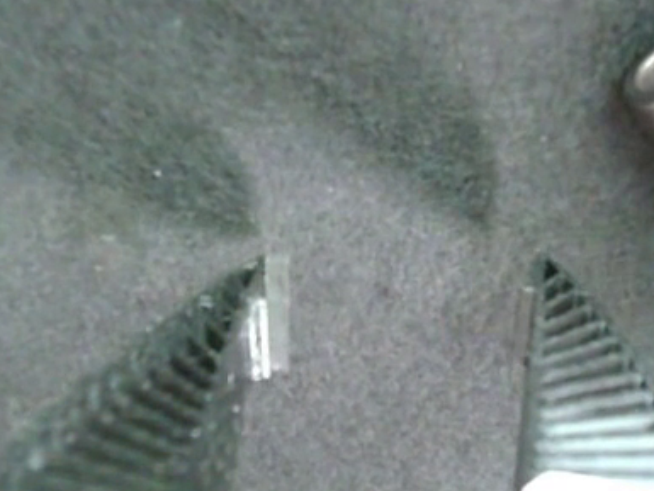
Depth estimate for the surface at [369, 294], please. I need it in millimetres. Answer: ~143 mm
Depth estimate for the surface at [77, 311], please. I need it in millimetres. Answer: ~146 mm
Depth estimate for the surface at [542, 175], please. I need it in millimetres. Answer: ~132 mm
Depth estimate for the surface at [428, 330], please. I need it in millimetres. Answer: ~146 mm
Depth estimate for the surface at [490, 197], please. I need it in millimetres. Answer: ~134 mm
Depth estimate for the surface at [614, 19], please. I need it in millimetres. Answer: ~120 mm
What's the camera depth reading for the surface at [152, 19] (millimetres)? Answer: ~122 mm
